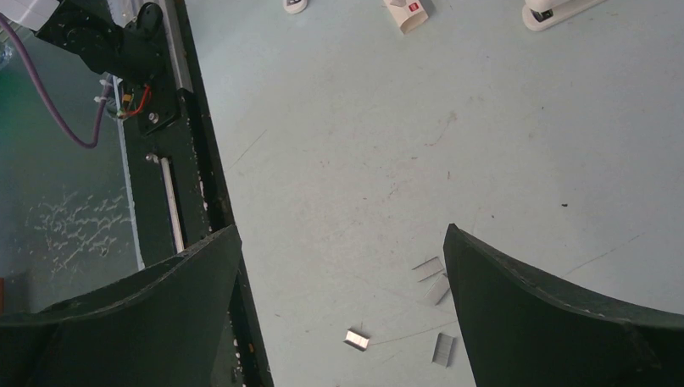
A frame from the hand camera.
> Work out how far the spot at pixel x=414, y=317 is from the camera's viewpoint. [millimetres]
331mm
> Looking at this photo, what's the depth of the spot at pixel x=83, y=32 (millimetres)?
406mm
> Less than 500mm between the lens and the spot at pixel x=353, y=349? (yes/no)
Yes
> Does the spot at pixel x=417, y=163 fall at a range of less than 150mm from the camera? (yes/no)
No
